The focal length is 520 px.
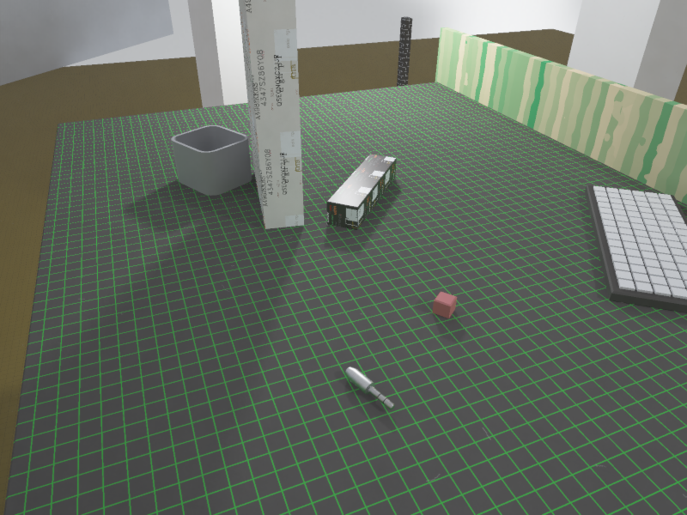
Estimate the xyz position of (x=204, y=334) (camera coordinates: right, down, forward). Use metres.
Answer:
(-0.149, 0.083, 0.564)

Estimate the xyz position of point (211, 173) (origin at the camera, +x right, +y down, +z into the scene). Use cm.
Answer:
(-20.6, -13.1, 81.8)

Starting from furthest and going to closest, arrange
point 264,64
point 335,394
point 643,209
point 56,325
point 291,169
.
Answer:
1. point 643,209
2. point 291,169
3. point 264,64
4. point 56,325
5. point 335,394

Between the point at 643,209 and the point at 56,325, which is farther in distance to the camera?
the point at 643,209

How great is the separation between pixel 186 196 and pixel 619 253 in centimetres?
63.2

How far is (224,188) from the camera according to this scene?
2.771 ft

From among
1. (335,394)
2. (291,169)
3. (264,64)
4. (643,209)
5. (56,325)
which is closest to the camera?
(335,394)

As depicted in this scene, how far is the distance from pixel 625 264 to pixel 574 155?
40.2cm

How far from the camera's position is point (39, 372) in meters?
0.515

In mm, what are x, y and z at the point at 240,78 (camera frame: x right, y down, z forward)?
(-305, -527, 1541)

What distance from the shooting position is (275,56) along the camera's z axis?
0.625 metres

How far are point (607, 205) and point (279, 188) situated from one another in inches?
19.21

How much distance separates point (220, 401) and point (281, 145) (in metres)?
0.347

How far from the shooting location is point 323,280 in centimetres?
64.8

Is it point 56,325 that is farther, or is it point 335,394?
point 56,325

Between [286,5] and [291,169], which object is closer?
[286,5]

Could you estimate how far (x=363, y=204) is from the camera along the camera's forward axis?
0.753m

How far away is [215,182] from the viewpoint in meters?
0.829

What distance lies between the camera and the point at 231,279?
0.648m

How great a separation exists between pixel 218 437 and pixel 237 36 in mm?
1303

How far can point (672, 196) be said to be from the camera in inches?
32.12

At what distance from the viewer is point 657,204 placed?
78.7 cm

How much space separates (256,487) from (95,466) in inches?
5.32
